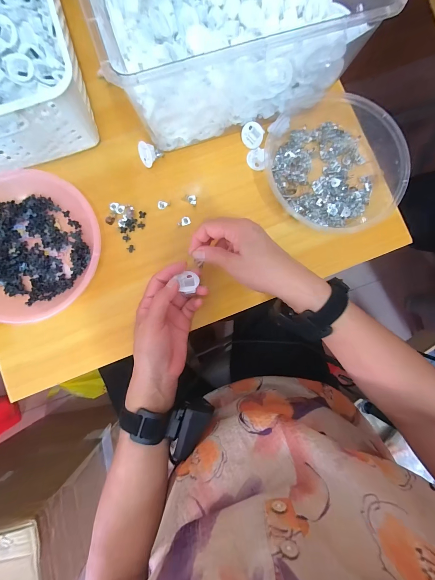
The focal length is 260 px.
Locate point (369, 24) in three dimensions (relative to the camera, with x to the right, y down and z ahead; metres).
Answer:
(0.156, -0.272, 0.270)

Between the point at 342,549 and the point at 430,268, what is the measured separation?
0.809 metres

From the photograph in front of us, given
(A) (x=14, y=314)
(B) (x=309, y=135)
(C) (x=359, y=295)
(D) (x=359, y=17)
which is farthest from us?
(C) (x=359, y=295)

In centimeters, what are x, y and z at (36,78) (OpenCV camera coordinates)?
(-25.0, -29.3, 36.4)

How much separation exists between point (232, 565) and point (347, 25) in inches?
20.08

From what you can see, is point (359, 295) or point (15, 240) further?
point (359, 295)

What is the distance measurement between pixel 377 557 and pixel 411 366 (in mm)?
151

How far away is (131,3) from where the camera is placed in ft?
1.048

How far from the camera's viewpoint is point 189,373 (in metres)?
0.519

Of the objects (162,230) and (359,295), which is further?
(359,295)

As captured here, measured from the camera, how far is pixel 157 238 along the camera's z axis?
0.372 meters

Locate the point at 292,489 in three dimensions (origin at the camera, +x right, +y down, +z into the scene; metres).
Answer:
(0.068, 0.180, 0.237)

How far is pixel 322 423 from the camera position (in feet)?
1.034

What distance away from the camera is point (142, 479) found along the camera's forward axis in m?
0.283

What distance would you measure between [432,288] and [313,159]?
64.2 cm

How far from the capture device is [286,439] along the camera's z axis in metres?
0.268

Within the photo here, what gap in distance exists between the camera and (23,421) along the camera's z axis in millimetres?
768

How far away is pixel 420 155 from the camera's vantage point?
28.47 inches

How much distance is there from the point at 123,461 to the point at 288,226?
1.164 feet

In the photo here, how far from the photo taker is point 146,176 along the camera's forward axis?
37.7 centimetres

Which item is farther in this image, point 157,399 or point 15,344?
point 15,344

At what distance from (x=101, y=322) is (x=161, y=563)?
255 mm

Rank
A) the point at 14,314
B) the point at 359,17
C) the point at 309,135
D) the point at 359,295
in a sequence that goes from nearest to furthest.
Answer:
the point at 359,17
the point at 14,314
the point at 309,135
the point at 359,295
